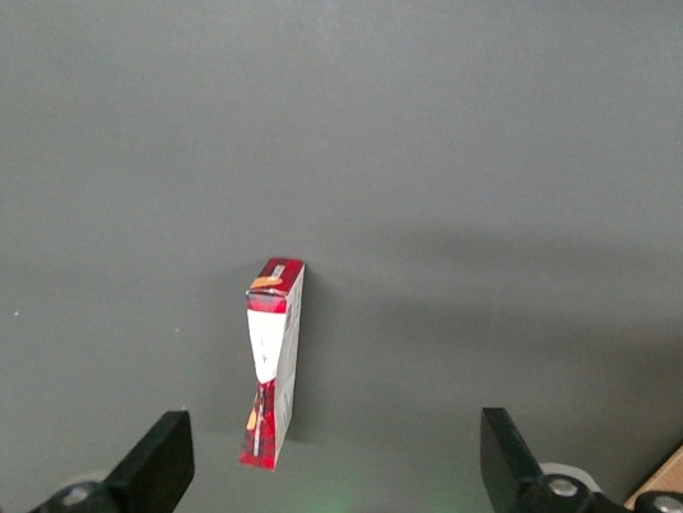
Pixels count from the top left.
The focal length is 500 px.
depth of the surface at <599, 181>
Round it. 50 centimeters
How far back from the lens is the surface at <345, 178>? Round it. 54 centimeters
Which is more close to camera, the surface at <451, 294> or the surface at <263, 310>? The surface at <263, 310>
